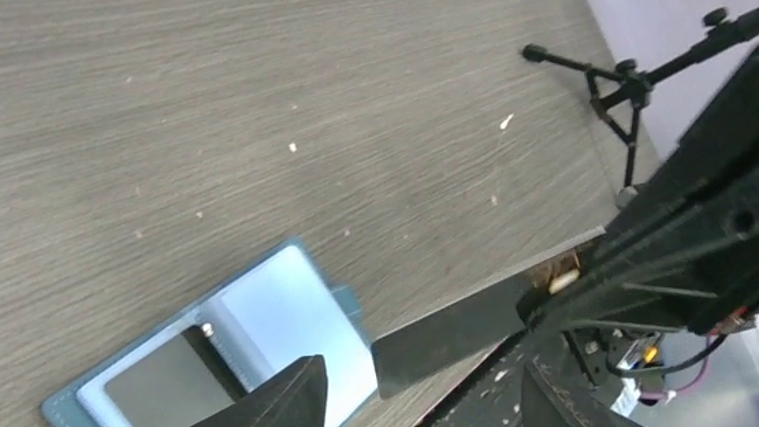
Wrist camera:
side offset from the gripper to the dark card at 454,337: Right by 1 centimetre.
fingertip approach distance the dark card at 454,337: 4 centimetres.
